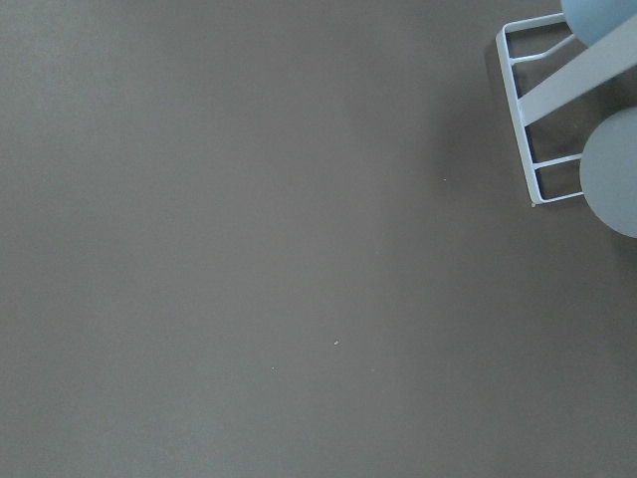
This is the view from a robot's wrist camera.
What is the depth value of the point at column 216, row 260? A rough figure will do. Roughly 35 cm
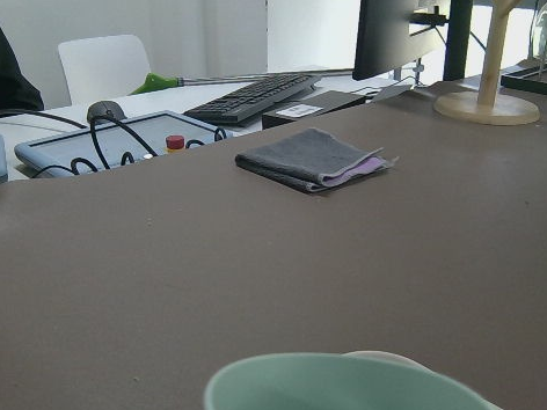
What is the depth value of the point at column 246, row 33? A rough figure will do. Roughly 235 cm
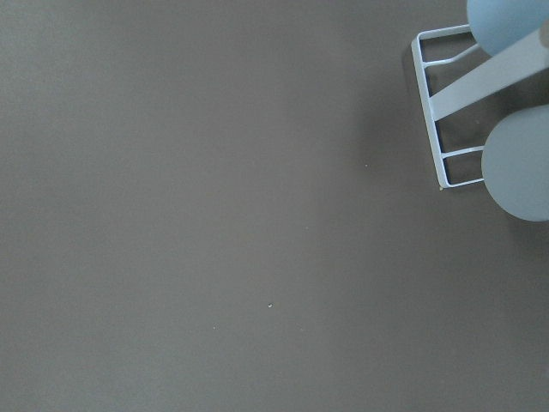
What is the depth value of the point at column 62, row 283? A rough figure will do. Roughly 34 cm
